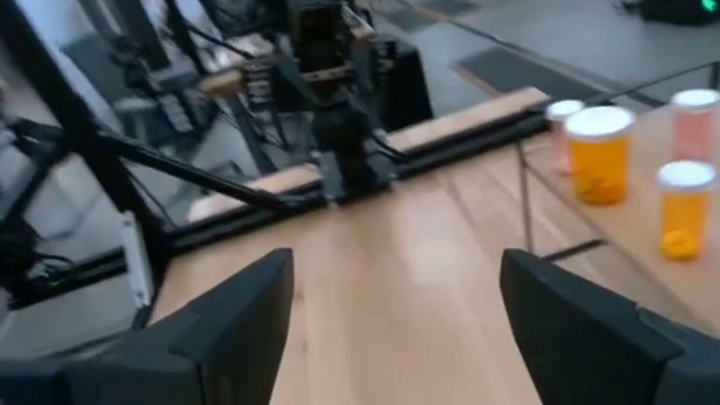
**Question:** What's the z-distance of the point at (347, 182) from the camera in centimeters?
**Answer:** 73.7 cm.

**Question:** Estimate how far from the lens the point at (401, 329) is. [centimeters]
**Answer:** The depth is 48.7 cm.

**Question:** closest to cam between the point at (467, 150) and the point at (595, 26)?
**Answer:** The point at (467, 150).

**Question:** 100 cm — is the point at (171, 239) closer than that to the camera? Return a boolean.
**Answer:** true

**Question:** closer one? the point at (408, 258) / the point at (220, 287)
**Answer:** The closer one is the point at (220, 287).

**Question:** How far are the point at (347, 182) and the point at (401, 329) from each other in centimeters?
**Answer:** Just about 31.1 cm.

